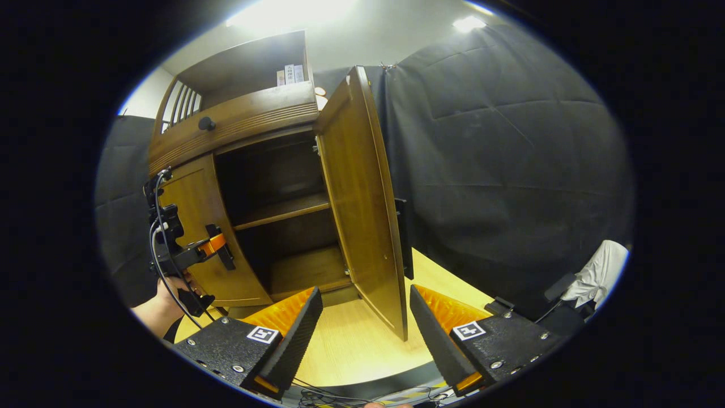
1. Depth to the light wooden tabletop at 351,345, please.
0.353 metres
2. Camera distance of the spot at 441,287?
0.489 metres
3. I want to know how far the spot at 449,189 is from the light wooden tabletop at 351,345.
0.822 metres
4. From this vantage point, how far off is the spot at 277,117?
0.347 metres
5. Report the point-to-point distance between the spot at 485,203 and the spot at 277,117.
0.806 metres
